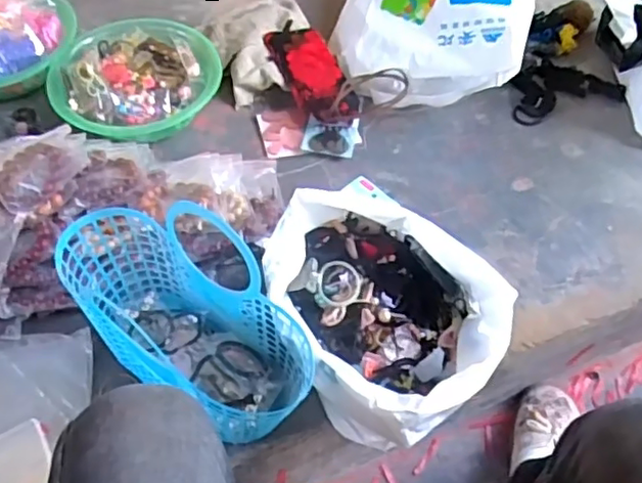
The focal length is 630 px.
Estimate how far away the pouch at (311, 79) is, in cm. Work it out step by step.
Edges: (286, 23), (343, 122)
Physical size ~ 17.6 cm
Apparent size = sqrt((343 - 286)**2 + (122 - 23)**2) = 114 px
Depth = focal length * physical size / apparent size = 630 * 17.6 / 114 = 97.3 cm
